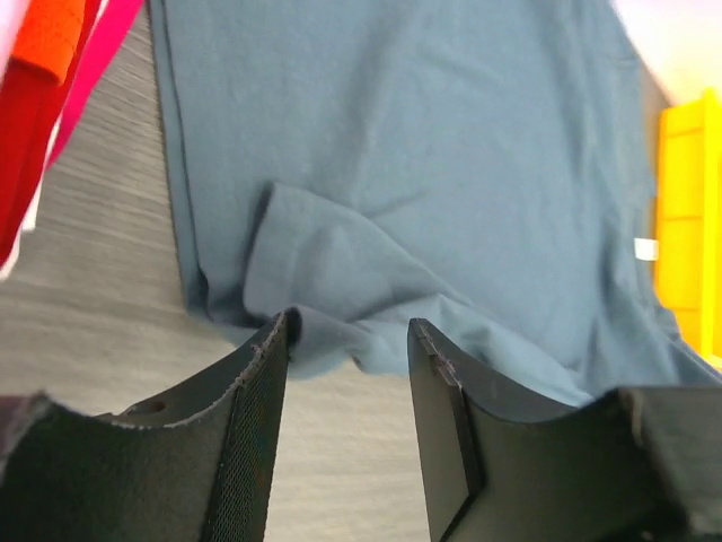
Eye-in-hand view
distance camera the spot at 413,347 approx. 13.6 cm
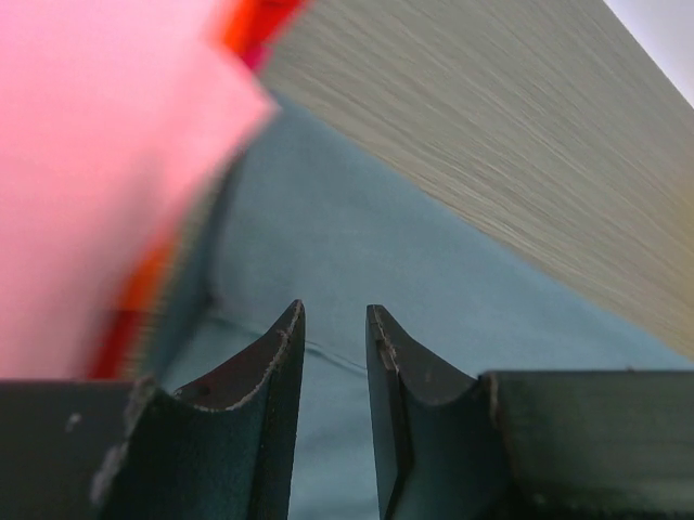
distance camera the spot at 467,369 approx. 27.1 cm
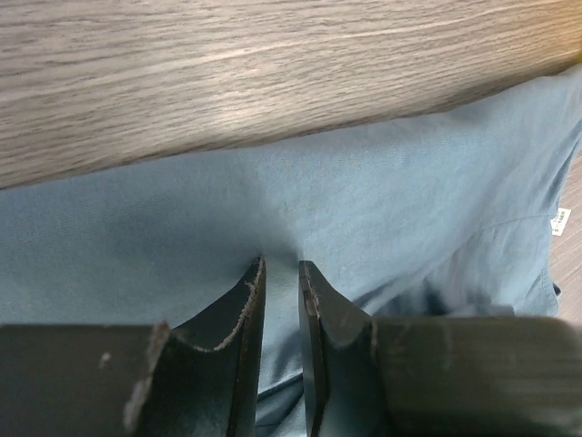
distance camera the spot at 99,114 approx. 10.4 cm
